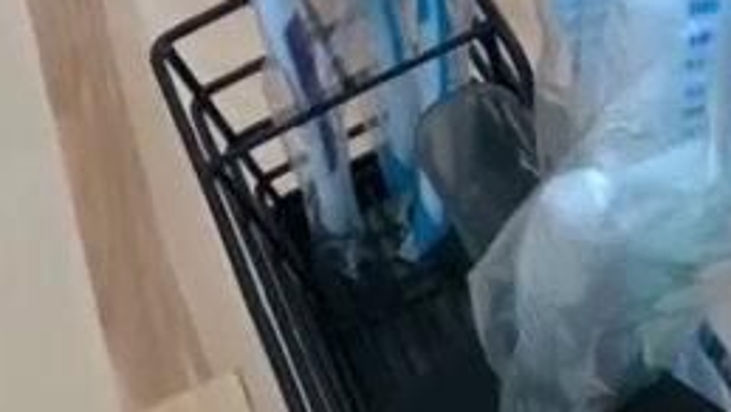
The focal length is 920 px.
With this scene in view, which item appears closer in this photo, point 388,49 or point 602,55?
point 602,55

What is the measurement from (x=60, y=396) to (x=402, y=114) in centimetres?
15.7

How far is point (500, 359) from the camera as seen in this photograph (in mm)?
90

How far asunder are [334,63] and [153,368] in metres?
0.135

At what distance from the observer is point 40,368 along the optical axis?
12.00 inches

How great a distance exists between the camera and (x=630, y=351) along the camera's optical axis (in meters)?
0.082

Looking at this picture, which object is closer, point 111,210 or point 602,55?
point 602,55

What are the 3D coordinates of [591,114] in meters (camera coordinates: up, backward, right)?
(0.009, -0.084, 0.021)

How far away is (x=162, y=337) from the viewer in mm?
299

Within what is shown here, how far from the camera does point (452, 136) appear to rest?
19.1cm

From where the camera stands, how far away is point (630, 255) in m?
0.077

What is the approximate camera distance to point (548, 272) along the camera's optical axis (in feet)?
0.265

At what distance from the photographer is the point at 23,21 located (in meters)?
0.382

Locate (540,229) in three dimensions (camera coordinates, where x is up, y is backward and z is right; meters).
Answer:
(-0.002, -0.081, 0.016)

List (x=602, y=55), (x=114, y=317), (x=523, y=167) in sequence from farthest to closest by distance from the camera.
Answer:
1. (x=114, y=317)
2. (x=523, y=167)
3. (x=602, y=55)

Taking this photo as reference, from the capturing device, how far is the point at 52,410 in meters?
0.297

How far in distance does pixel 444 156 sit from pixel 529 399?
10.7cm

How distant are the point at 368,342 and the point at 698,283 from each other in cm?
19.4

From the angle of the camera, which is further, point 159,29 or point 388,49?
point 159,29

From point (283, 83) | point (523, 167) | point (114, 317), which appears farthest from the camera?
point (114, 317)

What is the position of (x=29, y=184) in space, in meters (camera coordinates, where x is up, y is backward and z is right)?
(0.008, -0.342, -0.120)

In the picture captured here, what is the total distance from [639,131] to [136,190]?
0.270 m

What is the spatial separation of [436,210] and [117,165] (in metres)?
0.137
